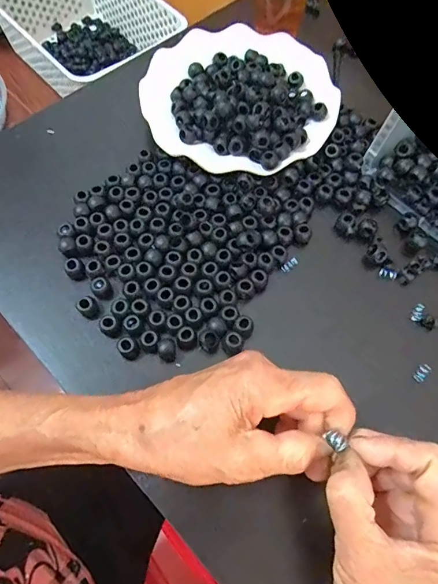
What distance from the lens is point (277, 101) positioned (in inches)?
14.01

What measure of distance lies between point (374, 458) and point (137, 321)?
7.01 inches

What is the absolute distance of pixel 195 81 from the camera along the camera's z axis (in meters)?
0.390

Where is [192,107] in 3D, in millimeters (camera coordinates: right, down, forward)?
(-24, -167, 364)

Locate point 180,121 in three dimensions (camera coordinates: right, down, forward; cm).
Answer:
(-3.5, -15.4, 36.1)

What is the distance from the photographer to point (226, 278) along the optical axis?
1.021 feet

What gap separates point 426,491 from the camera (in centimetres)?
20.1

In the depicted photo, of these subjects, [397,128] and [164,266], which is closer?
[164,266]

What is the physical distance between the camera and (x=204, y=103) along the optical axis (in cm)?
36.0

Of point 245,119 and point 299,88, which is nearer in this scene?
point 245,119

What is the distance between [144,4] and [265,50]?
1.267 feet

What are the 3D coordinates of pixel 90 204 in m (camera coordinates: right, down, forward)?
(-0.107, -0.073, 0.334)

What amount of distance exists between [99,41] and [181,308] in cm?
65.7

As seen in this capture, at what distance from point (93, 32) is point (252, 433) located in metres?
0.800

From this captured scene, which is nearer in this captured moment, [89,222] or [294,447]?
[294,447]

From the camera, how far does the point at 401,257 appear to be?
35.6 centimetres

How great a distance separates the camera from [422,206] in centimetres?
34.1

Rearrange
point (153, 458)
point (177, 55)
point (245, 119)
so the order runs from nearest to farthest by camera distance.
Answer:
1. point (153, 458)
2. point (245, 119)
3. point (177, 55)

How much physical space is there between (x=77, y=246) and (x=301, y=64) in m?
0.279

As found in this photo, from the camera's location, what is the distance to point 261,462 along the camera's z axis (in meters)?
0.201

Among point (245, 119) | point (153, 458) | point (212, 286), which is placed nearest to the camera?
point (153, 458)

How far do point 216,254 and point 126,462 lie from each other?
0.169 metres

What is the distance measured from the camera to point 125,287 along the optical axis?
12.09 inches
